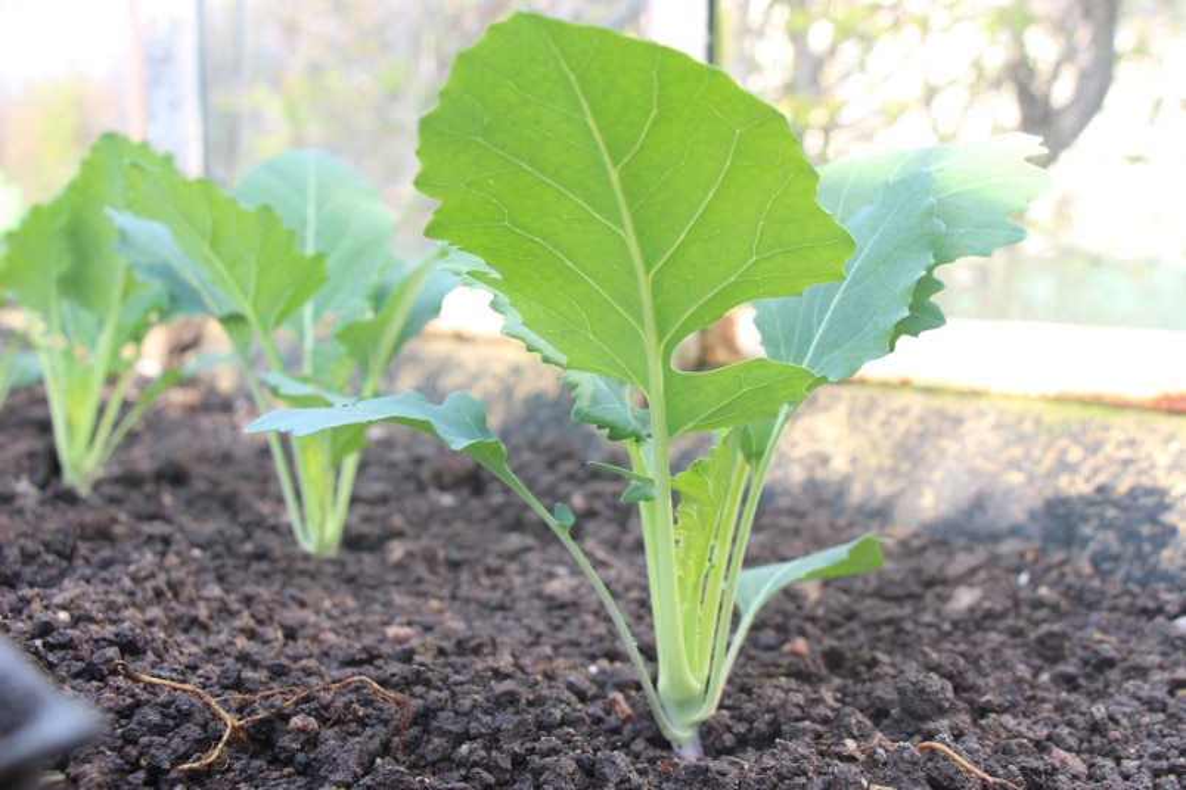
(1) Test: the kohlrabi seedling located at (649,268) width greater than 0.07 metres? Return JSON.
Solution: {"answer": true}
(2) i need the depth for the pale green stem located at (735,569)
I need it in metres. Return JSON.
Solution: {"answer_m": 0.349}
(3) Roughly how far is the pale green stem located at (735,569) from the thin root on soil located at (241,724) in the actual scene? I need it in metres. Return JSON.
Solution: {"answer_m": 0.138}
